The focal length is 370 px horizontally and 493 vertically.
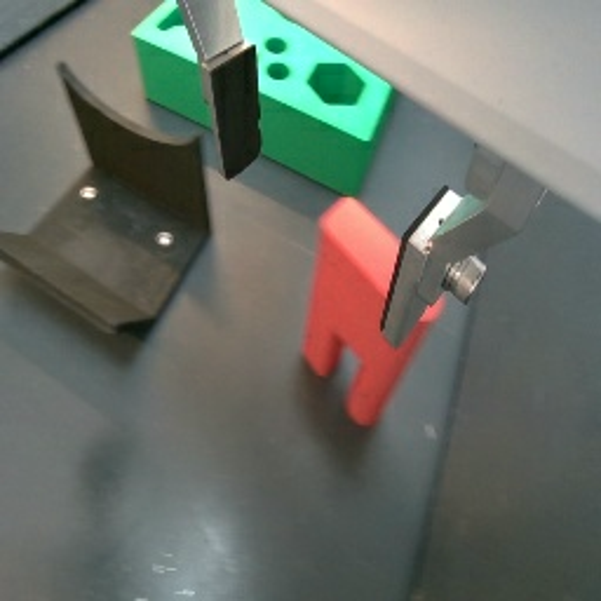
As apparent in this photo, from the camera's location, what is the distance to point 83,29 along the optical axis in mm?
416

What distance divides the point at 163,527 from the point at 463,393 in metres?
0.199

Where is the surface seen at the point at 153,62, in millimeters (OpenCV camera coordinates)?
(-130, -167, 339)

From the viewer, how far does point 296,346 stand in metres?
0.265

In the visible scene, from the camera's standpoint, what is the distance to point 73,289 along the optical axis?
235mm

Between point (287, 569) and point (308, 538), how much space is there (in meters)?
0.017

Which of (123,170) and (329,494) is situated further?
(123,170)

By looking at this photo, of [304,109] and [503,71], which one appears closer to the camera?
[503,71]

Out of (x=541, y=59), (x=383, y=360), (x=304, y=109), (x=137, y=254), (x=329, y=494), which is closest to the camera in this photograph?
(x=541, y=59)

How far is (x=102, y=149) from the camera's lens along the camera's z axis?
0.296 meters

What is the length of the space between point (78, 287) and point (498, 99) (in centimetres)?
25.2

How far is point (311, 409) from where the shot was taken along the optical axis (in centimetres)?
24.5

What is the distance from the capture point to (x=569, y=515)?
0.560 ft

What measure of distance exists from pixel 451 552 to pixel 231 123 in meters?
0.198

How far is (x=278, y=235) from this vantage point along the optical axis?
0.307 meters

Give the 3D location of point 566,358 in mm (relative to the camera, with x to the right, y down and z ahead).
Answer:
(159, 25, 211)

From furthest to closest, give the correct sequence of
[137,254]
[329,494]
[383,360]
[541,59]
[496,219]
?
[137,254] > [329,494] > [383,360] > [496,219] > [541,59]

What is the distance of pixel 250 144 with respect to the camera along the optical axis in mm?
162

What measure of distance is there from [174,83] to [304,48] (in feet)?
0.406

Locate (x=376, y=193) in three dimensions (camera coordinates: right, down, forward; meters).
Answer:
(0.077, -0.074, 0.338)

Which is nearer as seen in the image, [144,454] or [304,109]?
[144,454]

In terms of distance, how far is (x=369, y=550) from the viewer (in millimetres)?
212

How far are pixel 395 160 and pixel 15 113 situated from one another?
368 millimetres
